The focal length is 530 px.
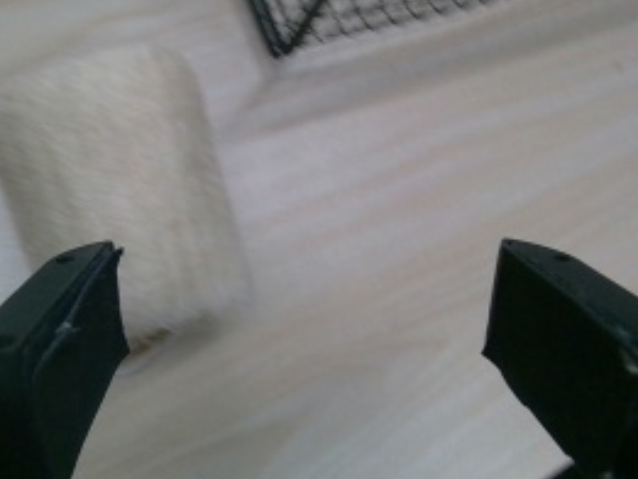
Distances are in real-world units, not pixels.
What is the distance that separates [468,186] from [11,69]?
0.642 feet

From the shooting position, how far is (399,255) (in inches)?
9.07

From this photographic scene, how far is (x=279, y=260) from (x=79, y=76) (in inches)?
4.17

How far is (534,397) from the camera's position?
0.09 metres

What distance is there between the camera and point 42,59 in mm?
188

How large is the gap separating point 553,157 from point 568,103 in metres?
0.03

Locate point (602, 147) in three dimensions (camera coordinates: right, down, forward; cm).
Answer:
(14.1, -4.6, 28.4)

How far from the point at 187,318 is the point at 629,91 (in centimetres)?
27.3

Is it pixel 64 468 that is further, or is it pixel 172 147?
pixel 172 147

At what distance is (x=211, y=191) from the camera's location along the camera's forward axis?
149 mm

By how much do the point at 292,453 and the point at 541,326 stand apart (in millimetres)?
138

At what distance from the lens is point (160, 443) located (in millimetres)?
182

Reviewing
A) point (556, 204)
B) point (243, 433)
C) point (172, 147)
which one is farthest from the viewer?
point (556, 204)

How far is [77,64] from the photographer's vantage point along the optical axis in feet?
0.42

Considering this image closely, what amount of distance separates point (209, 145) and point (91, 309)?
88mm

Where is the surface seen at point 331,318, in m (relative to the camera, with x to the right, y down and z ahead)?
(0.004, 0.032, 0.214)

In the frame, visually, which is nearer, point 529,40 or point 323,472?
point 323,472

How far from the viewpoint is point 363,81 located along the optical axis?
0.784 feet

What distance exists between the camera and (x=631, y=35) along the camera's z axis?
307 mm

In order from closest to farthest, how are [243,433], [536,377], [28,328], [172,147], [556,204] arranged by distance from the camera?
1. [28,328]
2. [536,377]
3. [172,147]
4. [243,433]
5. [556,204]

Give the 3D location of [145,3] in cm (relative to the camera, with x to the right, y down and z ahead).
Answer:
(-7.0, -9.5, 20.7)

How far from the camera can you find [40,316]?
0.223 feet

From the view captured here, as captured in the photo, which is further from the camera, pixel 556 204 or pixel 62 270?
pixel 556 204
